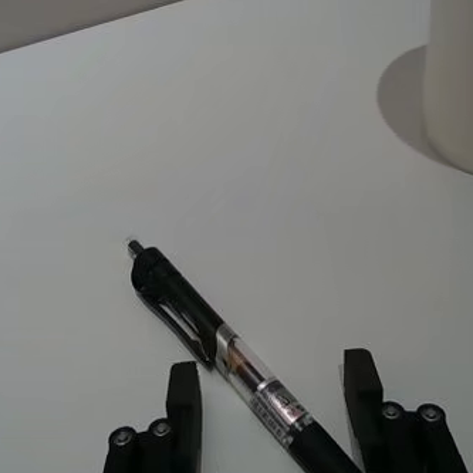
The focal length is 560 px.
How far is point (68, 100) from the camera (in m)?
0.266
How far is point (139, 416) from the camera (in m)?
0.175
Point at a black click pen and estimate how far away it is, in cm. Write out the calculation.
Pixel: (161, 286)
Endpoints: (236, 388), (262, 364)
Size in the image = √((262 − 236)² + (388 − 364)²) = 35 px
Actual size ≈ 1.1 cm
Distance = focal length × actual size / size in the image = 560 × 1.1 / 35 = 17.6 cm
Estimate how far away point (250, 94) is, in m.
0.265
